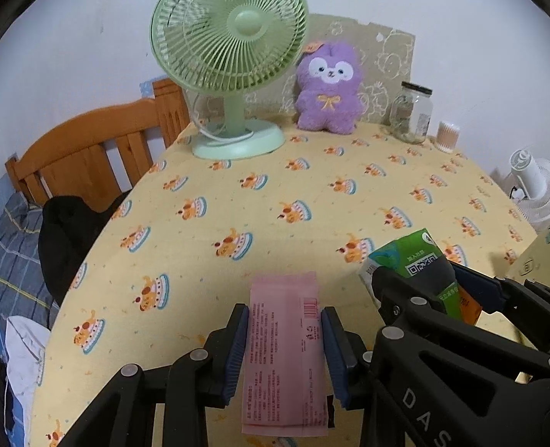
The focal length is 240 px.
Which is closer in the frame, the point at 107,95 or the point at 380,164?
the point at 380,164

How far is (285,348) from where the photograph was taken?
0.101 m

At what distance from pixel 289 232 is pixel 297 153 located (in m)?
0.192

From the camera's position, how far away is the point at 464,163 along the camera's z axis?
1.330ft

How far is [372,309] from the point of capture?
0.538 ft

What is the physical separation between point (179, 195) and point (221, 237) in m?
0.109

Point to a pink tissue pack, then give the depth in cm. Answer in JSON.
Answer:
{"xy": [286, 349], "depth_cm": 10.1}

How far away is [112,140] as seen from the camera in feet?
1.787

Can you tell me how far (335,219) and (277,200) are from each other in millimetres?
70

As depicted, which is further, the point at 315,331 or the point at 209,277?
the point at 209,277

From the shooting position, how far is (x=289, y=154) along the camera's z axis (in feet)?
1.228

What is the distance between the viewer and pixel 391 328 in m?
0.062

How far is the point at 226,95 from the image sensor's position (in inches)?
11.34

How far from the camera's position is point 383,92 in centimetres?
48.6

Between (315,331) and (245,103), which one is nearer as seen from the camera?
(315,331)

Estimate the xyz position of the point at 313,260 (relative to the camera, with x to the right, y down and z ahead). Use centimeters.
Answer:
(3.4, 3.2, 20.4)

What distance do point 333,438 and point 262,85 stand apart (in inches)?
15.49

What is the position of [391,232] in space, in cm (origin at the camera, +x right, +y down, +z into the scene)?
(12.4, 0.7, 23.0)
